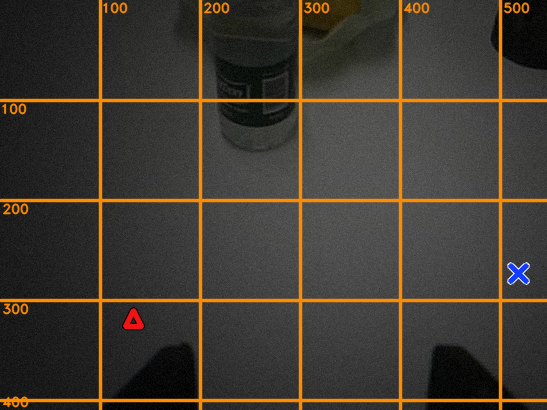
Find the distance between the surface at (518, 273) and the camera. 0.429 m
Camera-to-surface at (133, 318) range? 0.409 m
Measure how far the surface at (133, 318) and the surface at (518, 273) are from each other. 0.244 m
